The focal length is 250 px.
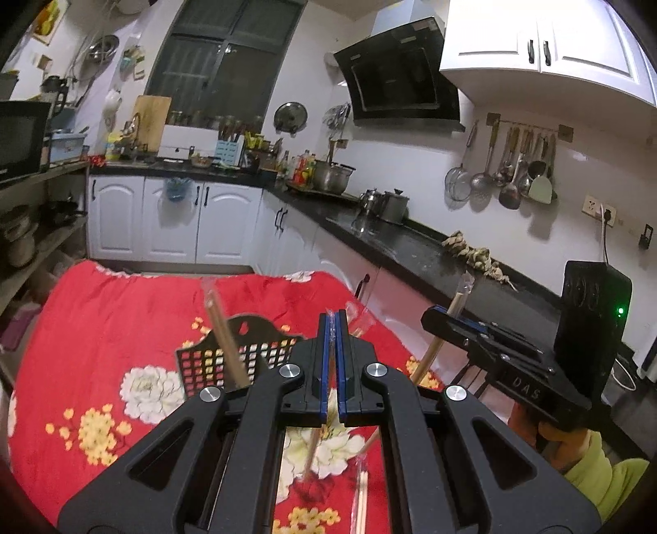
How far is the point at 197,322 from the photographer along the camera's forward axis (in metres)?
0.440

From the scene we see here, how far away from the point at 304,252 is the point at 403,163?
2.584ft

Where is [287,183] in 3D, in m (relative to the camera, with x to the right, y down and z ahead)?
(-0.244, -0.468, 1.454)

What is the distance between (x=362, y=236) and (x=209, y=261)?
1.314m

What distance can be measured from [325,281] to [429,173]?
2.840 feet

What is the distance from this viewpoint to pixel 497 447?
43 mm

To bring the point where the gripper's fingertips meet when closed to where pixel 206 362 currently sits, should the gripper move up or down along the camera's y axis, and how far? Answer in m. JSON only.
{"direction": "down", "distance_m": 0.090}

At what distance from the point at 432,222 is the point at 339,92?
1.605 meters

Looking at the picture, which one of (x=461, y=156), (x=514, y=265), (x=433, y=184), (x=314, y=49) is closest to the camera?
(x=514, y=265)

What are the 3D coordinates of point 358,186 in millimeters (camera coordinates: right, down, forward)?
(208, -518, 1685)

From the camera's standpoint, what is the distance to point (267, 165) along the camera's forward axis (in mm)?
1919

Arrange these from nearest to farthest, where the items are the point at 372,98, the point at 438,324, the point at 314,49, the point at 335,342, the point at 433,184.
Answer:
1. the point at 335,342
2. the point at 438,324
3. the point at 433,184
4. the point at 372,98
5. the point at 314,49

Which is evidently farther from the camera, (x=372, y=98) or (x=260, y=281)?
(x=372, y=98)

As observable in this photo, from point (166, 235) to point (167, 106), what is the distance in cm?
109.6

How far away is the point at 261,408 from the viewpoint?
0.201ft

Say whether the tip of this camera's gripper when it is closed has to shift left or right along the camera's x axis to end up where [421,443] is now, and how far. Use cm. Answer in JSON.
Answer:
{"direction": "right", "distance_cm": 2.4}

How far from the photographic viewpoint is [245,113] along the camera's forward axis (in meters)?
1.871

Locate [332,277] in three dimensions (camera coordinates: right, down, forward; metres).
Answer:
(0.013, 0.048, 0.755)

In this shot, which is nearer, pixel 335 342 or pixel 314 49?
pixel 335 342

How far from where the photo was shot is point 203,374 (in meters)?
0.271

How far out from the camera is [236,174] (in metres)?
1.654

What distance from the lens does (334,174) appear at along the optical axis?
1415mm

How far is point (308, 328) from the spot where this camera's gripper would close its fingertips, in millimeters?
420

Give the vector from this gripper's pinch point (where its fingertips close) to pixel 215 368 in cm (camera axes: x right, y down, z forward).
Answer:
(-14.3, 10.1, 14.8)

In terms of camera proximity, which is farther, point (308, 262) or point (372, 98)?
point (372, 98)

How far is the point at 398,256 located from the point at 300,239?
57.4cm

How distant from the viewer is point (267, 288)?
2.121 feet
